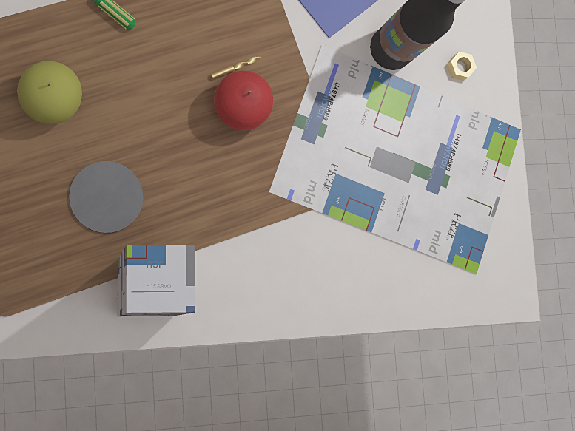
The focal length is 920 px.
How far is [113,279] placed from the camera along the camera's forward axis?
110.0 centimetres

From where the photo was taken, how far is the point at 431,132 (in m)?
1.22

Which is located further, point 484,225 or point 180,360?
point 180,360

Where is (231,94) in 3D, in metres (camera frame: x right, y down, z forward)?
(-0.066, -0.145, 1.096)

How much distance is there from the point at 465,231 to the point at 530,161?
78.2cm

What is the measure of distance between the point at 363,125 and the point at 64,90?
0.39m

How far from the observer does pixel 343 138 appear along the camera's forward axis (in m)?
1.19

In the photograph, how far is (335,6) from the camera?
47.52 inches

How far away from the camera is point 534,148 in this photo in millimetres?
1933

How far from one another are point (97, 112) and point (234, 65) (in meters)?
0.18

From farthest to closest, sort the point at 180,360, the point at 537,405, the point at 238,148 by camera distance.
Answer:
1. the point at 537,405
2. the point at 180,360
3. the point at 238,148

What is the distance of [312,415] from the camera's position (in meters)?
1.76

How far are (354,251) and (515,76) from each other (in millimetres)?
339

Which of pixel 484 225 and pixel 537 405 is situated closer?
pixel 484 225

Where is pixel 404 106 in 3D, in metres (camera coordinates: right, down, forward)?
(0.155, -0.144, 1.212)

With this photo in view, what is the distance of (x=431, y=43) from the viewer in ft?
3.65

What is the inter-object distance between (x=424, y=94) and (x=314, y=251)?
262 mm

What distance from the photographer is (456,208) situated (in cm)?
121.1

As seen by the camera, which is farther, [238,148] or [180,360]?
[180,360]

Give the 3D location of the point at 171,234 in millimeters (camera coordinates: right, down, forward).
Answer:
(-142, 24, 1122)

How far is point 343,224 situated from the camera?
117.6 centimetres

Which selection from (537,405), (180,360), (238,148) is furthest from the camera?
(537,405)

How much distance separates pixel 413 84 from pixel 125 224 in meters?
0.42
